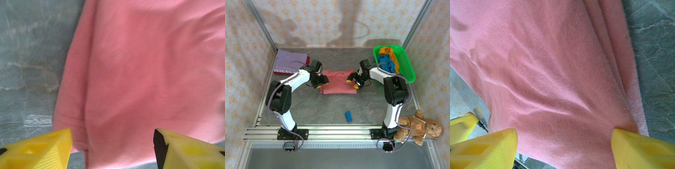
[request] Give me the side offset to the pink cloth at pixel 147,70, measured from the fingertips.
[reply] 3.5 cm right
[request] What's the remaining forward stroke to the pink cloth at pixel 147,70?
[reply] around 6.4 cm
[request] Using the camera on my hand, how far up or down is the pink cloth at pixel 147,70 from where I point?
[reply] 2.4 cm up
